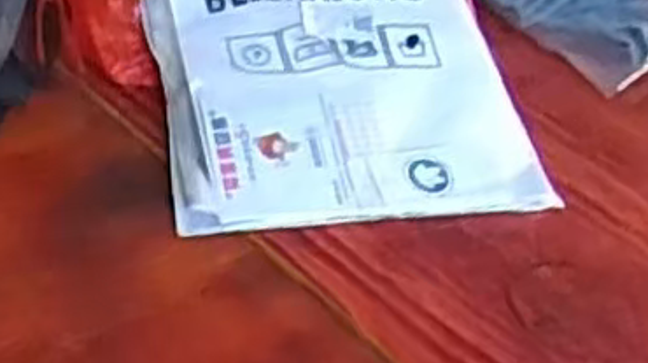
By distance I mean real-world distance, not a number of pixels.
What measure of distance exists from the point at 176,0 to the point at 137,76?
0.054 m

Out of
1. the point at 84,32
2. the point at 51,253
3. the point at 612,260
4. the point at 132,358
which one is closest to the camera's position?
the point at 132,358

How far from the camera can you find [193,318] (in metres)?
0.572

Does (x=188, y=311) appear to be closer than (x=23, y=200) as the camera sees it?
Yes

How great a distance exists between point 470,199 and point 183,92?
18.1cm

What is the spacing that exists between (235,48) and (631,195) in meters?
0.261

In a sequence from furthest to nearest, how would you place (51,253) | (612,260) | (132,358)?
(612,260), (51,253), (132,358)

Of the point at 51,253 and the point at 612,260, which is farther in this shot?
the point at 612,260

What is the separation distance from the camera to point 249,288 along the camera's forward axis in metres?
0.597

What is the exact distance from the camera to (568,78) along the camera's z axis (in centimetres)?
80.8

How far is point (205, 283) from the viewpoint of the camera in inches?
23.48

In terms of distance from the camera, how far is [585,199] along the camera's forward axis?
0.717 m

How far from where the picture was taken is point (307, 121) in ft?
2.243

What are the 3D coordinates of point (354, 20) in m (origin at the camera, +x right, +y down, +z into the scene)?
(0.019, -0.103, 0.739)

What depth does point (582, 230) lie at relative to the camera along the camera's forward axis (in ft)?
2.270

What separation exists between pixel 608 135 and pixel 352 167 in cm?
20.6

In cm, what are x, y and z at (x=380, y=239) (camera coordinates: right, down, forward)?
(3.1, 3.2, 65.1)

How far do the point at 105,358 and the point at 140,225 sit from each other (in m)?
0.103

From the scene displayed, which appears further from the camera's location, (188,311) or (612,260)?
(612,260)

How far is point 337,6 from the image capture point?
74.5 cm

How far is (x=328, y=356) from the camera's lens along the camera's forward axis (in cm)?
57.1

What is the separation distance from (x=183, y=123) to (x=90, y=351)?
0.177m

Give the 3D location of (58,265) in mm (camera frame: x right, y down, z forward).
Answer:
(-138, 44, 594)
